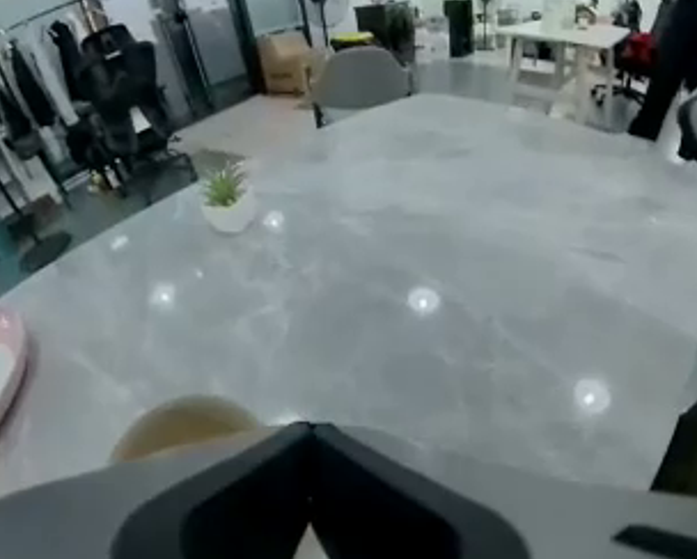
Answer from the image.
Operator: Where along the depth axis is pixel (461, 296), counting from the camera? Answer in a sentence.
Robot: In camera coordinates, pixel (461, 296) has a depth of 33 centimeters.
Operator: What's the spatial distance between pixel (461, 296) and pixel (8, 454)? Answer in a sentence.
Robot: From pixel (461, 296) to pixel (8, 454) it is 47 centimeters.
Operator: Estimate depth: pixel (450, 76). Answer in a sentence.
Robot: In this image, the depth of pixel (450, 76) is roughly 382 centimeters.
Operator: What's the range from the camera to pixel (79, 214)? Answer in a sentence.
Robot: The estimated depth of pixel (79, 214) from the camera is 214 centimeters.
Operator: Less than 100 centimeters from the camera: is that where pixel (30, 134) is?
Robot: No
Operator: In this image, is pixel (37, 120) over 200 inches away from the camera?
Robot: No
